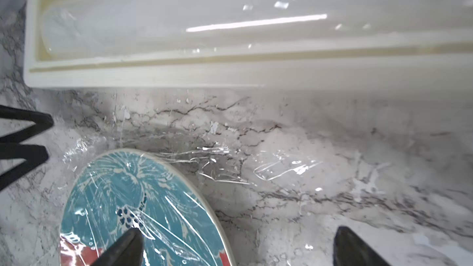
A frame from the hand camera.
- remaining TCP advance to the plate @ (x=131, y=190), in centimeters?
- 9.0 cm
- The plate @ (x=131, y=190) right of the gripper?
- no
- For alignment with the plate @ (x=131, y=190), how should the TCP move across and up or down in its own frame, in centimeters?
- 9.4 cm to the left, then 6.1 cm down
